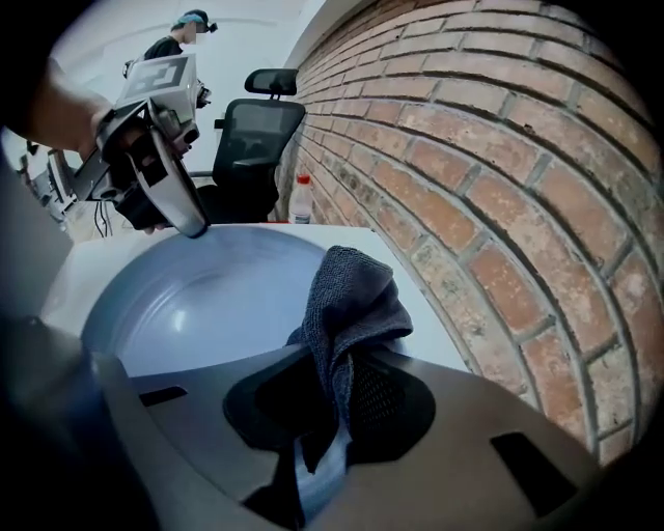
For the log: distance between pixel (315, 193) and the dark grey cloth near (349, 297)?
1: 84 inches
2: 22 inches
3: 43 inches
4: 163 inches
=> 2
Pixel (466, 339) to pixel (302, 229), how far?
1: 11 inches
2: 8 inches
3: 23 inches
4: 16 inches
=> 1
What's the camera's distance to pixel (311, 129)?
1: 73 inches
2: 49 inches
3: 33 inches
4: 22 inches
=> 4
